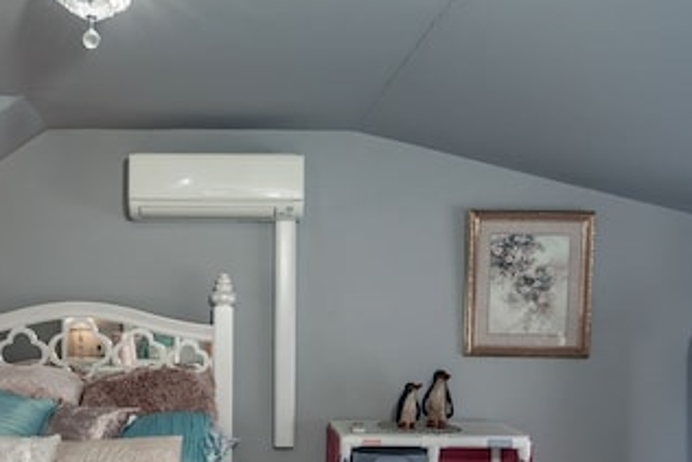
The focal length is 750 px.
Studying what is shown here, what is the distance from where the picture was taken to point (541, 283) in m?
3.69

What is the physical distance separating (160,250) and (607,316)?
2.13 metres

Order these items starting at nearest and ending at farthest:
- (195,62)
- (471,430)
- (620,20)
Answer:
1. (620,20)
2. (195,62)
3. (471,430)

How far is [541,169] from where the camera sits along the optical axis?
366cm

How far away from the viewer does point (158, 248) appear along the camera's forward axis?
11.4 ft

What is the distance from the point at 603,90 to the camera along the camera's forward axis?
8.80ft

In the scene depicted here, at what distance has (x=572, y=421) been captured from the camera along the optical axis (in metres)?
3.66

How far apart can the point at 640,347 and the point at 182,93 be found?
2.41 metres

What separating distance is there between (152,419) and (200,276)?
0.93 meters

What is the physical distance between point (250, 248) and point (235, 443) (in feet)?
3.02

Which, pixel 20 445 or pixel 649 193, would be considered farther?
pixel 649 193

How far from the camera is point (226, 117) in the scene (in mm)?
3406

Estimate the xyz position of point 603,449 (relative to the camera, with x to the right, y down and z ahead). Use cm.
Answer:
(119, 104, 365)

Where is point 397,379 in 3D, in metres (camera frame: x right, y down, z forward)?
(0.24, 0.72, 3.58)

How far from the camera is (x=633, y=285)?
3.75 metres

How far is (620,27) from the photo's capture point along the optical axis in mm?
2237

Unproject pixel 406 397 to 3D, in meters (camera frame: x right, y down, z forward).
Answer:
(0.26, 0.75, 3.36)

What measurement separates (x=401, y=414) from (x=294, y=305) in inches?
27.4

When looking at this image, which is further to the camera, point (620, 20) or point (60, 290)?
point (60, 290)

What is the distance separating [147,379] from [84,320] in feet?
1.77

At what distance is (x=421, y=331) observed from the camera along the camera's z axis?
3627 millimetres

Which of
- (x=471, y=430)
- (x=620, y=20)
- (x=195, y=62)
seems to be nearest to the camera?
(x=620, y=20)

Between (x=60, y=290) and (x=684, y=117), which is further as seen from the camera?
(x=60, y=290)
